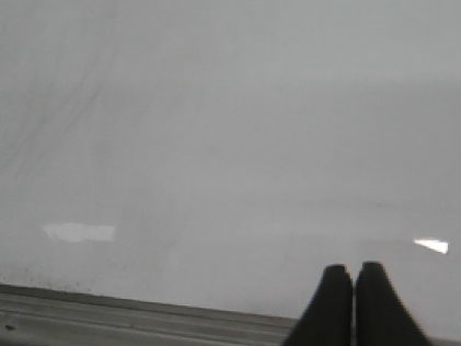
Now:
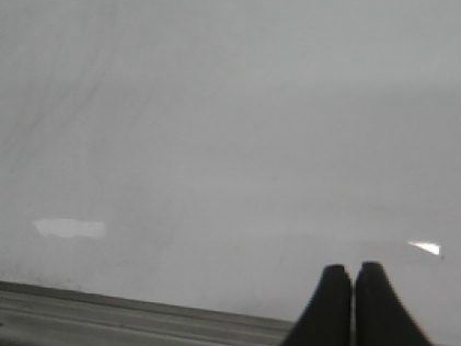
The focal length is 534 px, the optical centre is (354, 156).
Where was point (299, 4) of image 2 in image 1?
[300, 5]
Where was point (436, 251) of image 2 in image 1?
[440, 248]
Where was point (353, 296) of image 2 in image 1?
on the gripper
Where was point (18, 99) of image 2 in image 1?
[24, 105]
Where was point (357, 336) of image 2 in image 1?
on the gripper
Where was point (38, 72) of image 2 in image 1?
[44, 79]
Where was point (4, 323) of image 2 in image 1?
[15, 327]
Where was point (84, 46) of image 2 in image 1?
[89, 52]
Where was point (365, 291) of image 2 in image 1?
on the gripper
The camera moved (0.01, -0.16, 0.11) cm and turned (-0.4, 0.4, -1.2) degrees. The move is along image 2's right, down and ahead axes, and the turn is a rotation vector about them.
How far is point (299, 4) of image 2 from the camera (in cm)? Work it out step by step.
Same point in image 1: (300, 5)
Lens distortion: small
With the camera's turn undone = (300, 5) rotated by (0.4, -0.4, 1.2) degrees = (299, 0)
Shift in y = 0 - 4 = -4 px, too small to triangulate
Depth ≈ 17.1 cm
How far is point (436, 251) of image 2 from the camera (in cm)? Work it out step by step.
Same point in image 1: (440, 248)
Lens distortion: small
With the camera's turn undone = (440, 248) rotated by (0.4, -0.4, 1.2) degrees = (434, 246)
Shift in y = 246 - 251 = -5 px, too small to triangulate
Depth ≈ 15.6 cm
